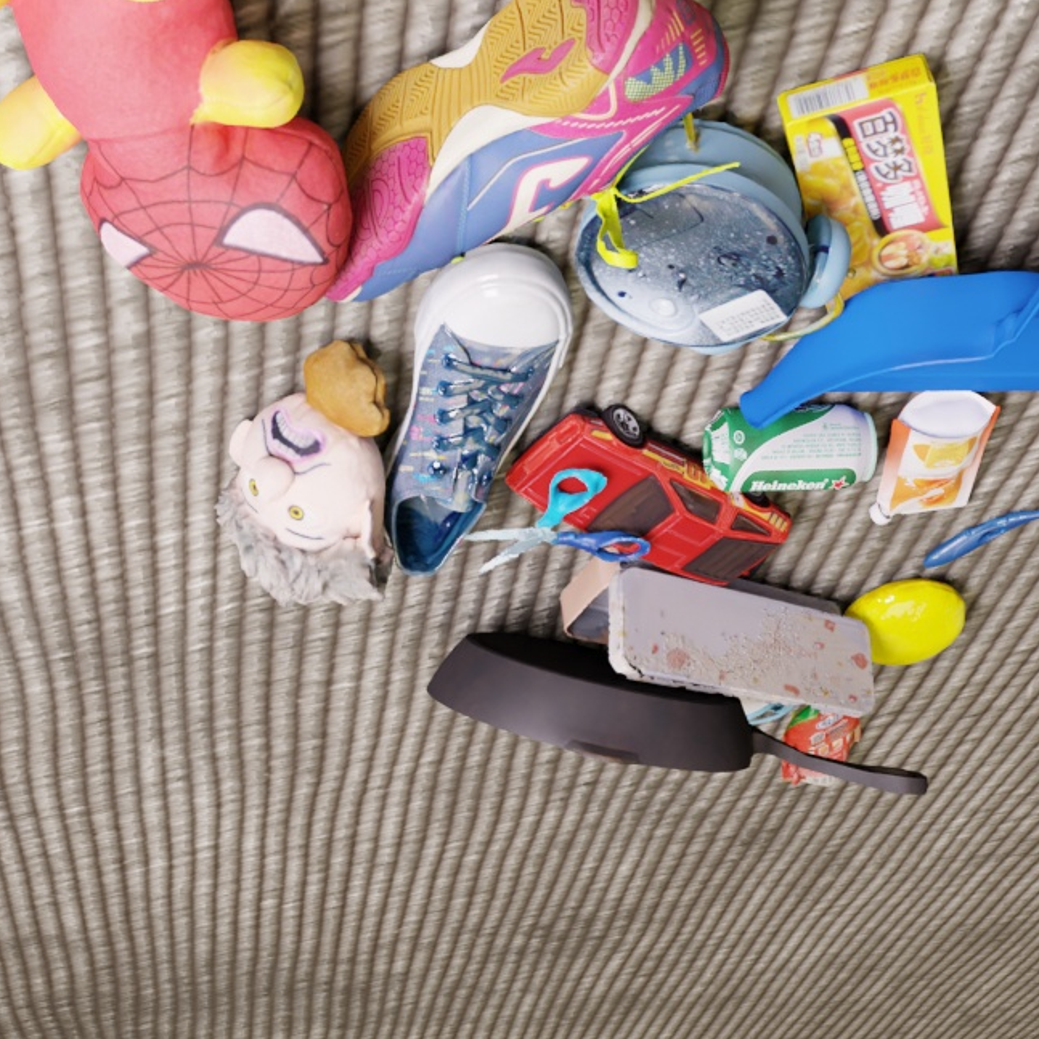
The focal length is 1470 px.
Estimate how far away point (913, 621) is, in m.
1.087
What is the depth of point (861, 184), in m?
0.764
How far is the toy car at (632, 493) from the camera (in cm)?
93.9
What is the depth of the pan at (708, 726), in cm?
102.2
